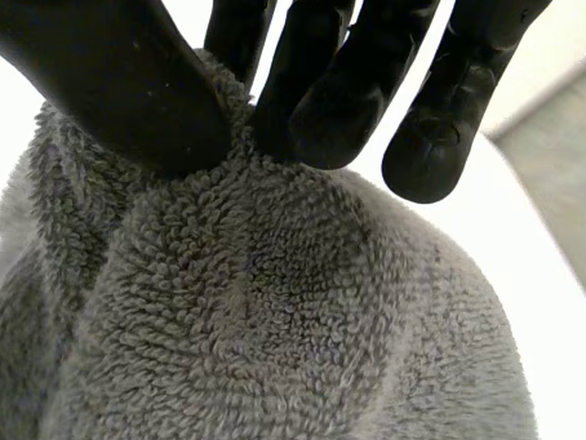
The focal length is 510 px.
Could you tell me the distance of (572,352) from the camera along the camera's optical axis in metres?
0.541

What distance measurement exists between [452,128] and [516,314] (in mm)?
446

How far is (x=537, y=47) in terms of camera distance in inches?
28.99

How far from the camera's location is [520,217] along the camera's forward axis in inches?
27.78

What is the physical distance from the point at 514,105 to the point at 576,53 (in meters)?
0.108

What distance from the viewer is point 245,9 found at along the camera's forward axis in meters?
0.143

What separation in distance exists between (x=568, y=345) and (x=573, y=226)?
0.792 feet

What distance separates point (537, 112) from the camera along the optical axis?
83.2 cm

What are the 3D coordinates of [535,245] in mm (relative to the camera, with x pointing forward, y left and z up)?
(669, -308, -33)

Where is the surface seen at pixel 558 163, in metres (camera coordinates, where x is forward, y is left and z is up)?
(0.777, -0.393, 0.085)

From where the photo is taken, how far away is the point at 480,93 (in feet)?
0.390

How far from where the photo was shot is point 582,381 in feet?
1.691

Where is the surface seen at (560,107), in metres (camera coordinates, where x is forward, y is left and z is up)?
(0.802, -0.412, 0.174)

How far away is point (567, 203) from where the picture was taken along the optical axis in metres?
0.746

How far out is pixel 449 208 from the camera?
0.560 m

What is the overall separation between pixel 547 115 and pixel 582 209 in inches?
6.91
